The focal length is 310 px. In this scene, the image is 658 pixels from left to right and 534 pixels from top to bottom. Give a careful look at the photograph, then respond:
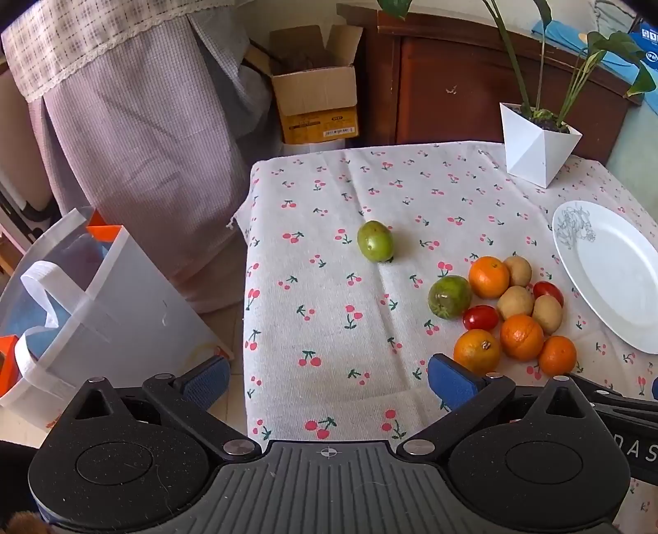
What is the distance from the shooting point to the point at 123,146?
1.004 ft

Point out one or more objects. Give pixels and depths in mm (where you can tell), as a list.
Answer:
- lone green fruit (375,240): 223 mm
- white bag (95,304): 222 mm
- plate (612,275)
- cardboard box (314,95): 402 mm

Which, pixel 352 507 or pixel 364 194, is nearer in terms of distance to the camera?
pixel 352 507

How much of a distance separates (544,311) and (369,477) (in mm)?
194

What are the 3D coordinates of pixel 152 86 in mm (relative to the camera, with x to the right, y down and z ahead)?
(-219, -244, 273)

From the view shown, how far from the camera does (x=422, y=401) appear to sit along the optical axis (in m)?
0.171

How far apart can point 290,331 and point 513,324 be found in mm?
148

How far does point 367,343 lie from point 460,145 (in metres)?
0.310

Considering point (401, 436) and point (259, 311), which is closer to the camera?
point (401, 436)

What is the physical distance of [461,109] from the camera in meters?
0.318

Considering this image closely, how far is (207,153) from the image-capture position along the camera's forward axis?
1.210ft

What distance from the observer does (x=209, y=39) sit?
270 millimetres

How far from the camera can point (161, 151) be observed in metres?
0.340

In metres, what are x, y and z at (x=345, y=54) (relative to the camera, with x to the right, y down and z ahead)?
(0.027, -0.399, 0.424)

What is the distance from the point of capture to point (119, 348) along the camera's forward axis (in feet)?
0.846

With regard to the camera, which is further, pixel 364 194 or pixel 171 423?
pixel 364 194

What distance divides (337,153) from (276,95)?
167mm

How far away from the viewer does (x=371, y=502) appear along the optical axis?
0.044 metres
